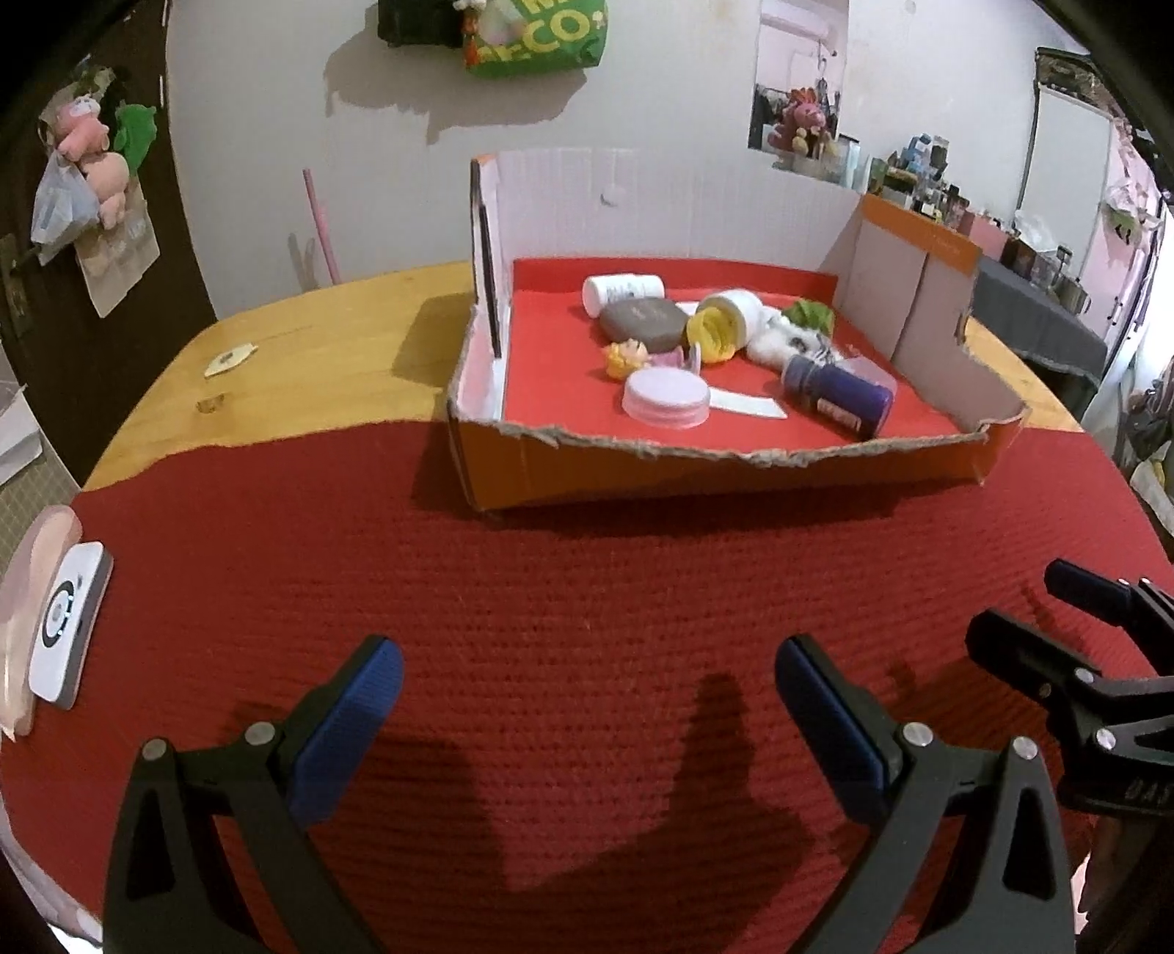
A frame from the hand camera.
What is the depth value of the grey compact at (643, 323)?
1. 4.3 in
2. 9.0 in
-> 2
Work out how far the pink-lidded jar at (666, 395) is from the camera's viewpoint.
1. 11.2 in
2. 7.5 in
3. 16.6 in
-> 2
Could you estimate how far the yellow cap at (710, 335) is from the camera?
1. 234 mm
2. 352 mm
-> 1
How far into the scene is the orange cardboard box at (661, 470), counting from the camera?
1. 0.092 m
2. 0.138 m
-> 2
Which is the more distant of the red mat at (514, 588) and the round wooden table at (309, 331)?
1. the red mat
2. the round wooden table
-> 2
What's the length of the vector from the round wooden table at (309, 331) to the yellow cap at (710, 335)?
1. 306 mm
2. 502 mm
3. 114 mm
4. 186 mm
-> 1
